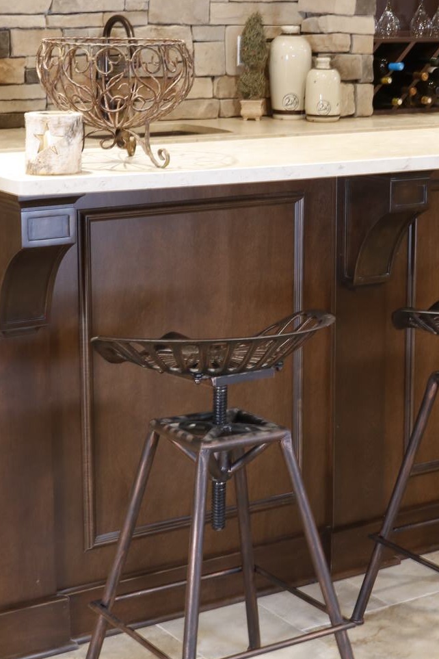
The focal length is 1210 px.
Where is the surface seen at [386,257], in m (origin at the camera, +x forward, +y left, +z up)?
(3.10, -0.43, 0.18)

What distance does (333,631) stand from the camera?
2.49 m

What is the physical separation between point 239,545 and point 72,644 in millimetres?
496

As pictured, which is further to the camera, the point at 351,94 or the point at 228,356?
the point at 351,94

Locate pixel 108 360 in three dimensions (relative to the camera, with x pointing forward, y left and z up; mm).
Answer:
(2582, 237, -67)

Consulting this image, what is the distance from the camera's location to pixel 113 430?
9.45ft

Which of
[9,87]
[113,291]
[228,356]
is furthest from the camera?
[9,87]

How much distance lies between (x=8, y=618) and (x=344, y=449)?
0.97 m

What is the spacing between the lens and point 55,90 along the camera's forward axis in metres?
2.59

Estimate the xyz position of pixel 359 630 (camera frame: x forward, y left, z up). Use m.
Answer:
(2.99, -0.34, -0.73)

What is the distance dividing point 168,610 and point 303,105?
334cm

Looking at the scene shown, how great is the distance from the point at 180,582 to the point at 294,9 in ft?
11.9

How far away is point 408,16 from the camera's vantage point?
245 inches

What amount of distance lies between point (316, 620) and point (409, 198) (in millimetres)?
1075

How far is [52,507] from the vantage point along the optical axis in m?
2.81

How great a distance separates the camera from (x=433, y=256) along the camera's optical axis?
10.7 feet

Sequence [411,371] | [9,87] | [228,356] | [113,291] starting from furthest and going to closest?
1. [9,87]
2. [411,371]
3. [113,291]
4. [228,356]

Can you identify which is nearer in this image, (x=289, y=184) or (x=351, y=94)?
(x=289, y=184)

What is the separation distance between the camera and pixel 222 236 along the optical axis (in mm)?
2916

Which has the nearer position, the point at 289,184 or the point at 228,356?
the point at 228,356

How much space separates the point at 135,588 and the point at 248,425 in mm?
726

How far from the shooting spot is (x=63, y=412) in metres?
2.81

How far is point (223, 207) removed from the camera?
2894 millimetres
